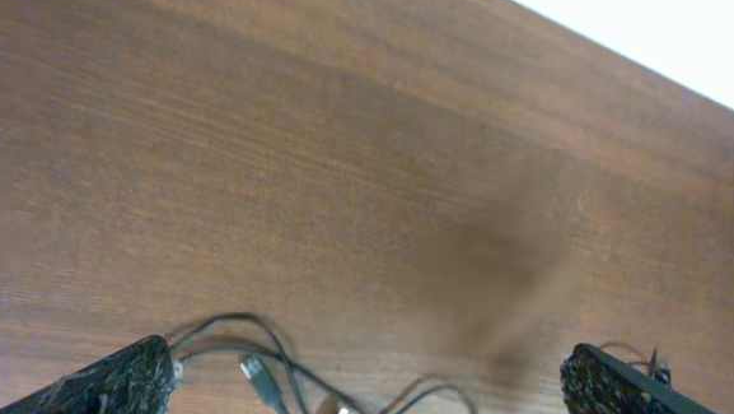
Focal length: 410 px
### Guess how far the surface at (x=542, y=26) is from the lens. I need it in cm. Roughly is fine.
45 cm

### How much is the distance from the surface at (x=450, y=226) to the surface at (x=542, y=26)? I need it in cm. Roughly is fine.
26 cm

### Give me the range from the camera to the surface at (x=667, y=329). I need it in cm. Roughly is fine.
47 cm

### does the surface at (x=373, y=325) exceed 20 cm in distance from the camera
yes

